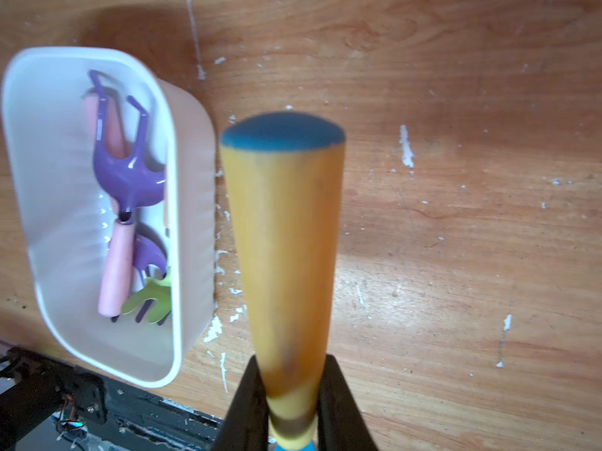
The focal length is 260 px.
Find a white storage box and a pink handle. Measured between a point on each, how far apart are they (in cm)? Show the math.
White storage box: pixel (68, 216), depth: about 25.1 cm
Pink handle: pixel (119, 261), depth: about 25.5 cm
Difference in the image plane: about 6.3 cm
Depth difference = 25.5 - 25.1 = 0.4 cm
Total distance = sqrt(difference in the image plane^2 + depth difference^2) = sqrt(6.3^2 + 0.4^2) = 6.3 cm
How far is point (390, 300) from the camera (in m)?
0.210
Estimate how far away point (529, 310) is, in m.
0.181
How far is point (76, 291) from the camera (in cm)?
26.5
